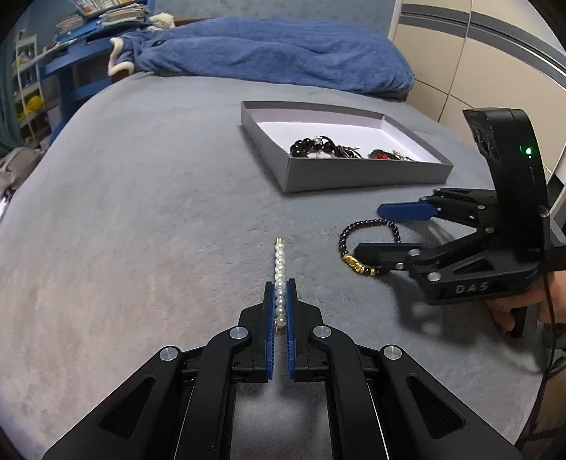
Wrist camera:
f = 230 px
- Compute the norm of the vector from the blue fleece blanket @ (281, 52) to the gold clasp @ (279, 241).
[a] 27 cm
[b] 50 cm
[c] 93 cm
[d] 173 cm
- [c] 93 cm
- Measure how far the spot at pixel (216, 308) and the grey plush bed @ (134, 229) are from each other.
[a] 4 cm
[b] 15 cm
[c] 6 cm
[d] 9 cm
- [d] 9 cm
- I'm trying to tell which is farther from the camera, the blue fleece blanket @ (281, 52) or the grey plush bed @ (134, 229).
[a] the grey plush bed
[b] the blue fleece blanket
- [b] the blue fleece blanket
- Checking: how far is the spot at pixel (325, 77) from my camera right now?
[a] 80 cm
[b] 52 cm
- [a] 80 cm
- Range to the gold clasp @ (279, 241)?
[a] 10 cm
[b] 16 cm
[c] 25 cm
[d] 6 cm
- [b] 16 cm
- Of the two, the spot at pixel (326, 47) and the spot at pixel (239, 177), which one is farther back?
[a] the spot at pixel (239, 177)
[b] the spot at pixel (326, 47)
- [b] the spot at pixel (326, 47)
- Relative to the camera, is the spot at pixel (335, 76) nearer than the spot at pixel (112, 334)?
[a] Yes
[b] No
- [b] No
